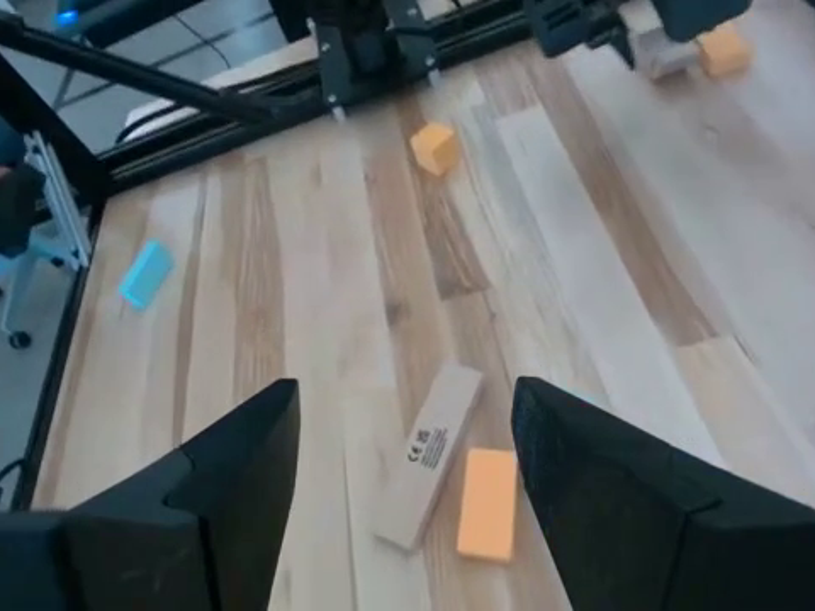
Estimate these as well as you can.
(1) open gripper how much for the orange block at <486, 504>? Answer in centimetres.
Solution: 3.1 centimetres
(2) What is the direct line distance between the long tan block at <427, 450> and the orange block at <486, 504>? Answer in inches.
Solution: 2.0 inches
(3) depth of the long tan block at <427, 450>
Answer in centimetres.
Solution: 34.9 centimetres
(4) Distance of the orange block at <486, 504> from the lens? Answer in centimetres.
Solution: 31.8 centimetres
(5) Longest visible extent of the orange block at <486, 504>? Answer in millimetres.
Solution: 62 millimetres
